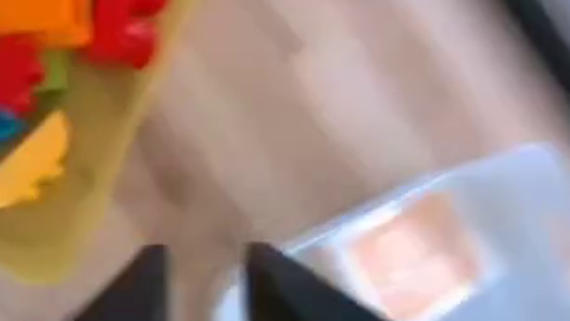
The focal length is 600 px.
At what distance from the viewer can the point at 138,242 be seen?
1.103 ft

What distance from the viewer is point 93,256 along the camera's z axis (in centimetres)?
32.7

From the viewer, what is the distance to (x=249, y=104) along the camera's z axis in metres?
0.364

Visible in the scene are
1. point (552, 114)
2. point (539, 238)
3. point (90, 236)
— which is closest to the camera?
point (90, 236)

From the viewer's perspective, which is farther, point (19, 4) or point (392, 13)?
point (392, 13)

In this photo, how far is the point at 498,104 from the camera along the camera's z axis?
41.7 cm

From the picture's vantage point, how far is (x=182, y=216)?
1.134 ft

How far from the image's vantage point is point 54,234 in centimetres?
32.0

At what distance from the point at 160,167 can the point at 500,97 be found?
0.729ft

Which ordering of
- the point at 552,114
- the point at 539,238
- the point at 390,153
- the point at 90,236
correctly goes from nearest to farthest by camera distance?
the point at 90,236 → the point at 539,238 → the point at 390,153 → the point at 552,114

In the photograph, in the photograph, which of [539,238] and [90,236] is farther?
[539,238]

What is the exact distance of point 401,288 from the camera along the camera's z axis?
1.091ft

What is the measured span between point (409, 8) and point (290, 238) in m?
0.164

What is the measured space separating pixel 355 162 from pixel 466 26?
4.58 inches

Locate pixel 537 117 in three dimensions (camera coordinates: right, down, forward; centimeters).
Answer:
(15.7, -2.7, 42.4)

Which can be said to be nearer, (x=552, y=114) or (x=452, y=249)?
(x=452, y=249)

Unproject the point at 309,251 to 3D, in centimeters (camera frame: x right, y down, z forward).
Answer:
(1.1, 4.6, 31.0)

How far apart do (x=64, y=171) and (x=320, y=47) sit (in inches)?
6.77

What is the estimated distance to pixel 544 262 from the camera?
14.16 inches

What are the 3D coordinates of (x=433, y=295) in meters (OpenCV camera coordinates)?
(0.076, 0.072, 0.339)

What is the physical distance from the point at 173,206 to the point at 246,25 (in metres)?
0.118

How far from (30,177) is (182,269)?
10.4 cm

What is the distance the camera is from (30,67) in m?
0.266
